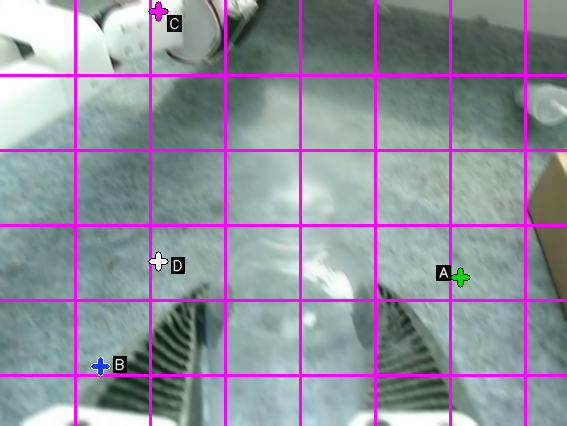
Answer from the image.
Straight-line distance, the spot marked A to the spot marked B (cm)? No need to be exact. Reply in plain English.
Measured point to point, the spot marked A and the spot marked B are 18 cm apart.

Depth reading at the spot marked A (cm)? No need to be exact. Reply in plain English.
Relative to the camera, the spot marked A sits at a depth of 22 cm.

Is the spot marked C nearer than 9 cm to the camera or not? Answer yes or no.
No

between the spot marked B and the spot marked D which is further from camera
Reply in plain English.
Comparing the spot marked B with the spot marked D, the object at greater depth is the spot marked D.

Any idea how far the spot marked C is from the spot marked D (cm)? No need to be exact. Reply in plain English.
The direct distance between the spot marked C and the spot marked D works out to 13 cm.

